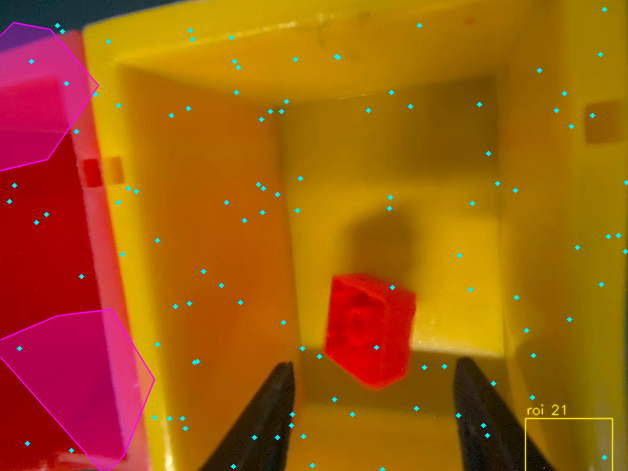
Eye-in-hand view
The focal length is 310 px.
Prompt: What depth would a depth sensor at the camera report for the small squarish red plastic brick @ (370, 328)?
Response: 12.0 cm

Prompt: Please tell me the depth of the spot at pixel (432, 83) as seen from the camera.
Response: 12.0 cm

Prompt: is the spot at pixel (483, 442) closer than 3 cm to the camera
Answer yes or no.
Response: No

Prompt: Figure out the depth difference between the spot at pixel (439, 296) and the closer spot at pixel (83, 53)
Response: 4.5 cm

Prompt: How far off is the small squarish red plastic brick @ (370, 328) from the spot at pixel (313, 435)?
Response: 6.1 cm

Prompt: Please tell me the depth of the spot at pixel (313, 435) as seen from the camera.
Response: 14.8 cm

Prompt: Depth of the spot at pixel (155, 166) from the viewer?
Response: 9.4 cm

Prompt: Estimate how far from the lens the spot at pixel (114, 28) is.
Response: 8.6 cm

